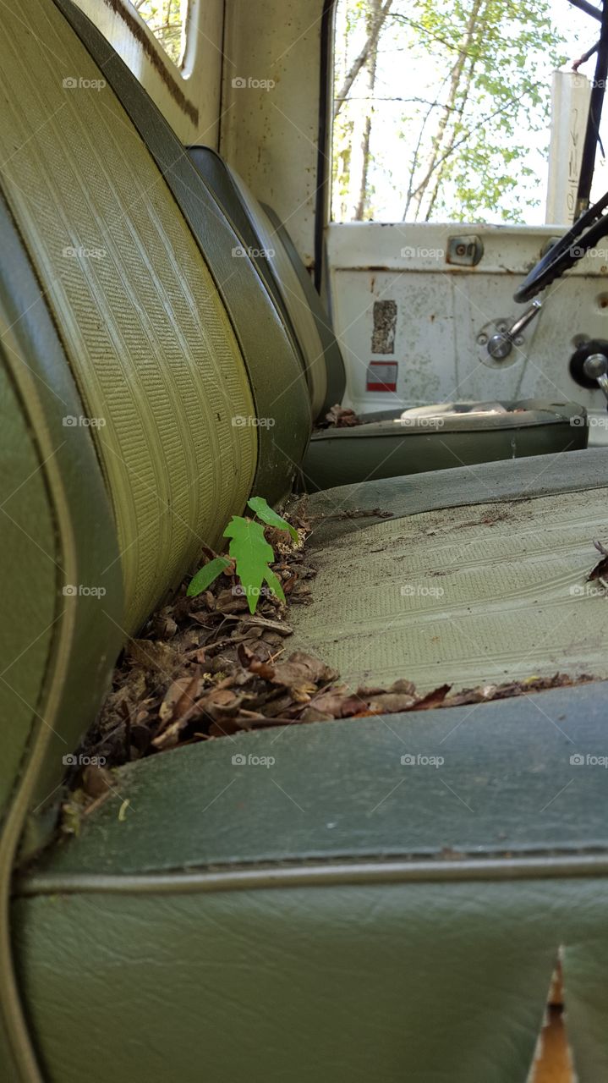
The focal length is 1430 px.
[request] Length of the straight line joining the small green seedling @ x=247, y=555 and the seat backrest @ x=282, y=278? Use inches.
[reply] 35.2 in
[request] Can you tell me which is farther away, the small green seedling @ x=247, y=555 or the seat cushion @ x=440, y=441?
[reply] the seat cushion
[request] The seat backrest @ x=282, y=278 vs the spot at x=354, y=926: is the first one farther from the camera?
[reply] yes
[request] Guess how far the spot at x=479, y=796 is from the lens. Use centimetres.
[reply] 100.8 cm
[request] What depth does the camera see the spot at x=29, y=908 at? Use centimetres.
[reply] 99.0 cm
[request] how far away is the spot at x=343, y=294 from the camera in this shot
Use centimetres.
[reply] 279.8 cm
